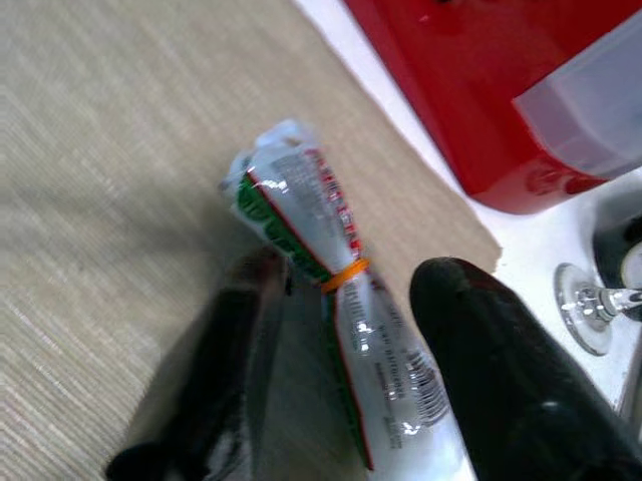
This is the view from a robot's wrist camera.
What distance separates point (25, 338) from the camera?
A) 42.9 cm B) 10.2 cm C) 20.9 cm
B)
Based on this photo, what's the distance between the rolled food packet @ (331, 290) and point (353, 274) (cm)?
0.9 cm.
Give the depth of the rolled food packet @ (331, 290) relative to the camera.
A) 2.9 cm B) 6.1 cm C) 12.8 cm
C)
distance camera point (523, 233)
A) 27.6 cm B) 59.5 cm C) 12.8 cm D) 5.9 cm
A)
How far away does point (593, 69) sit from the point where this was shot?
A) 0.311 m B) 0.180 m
B)
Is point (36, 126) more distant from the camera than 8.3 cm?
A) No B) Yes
B)
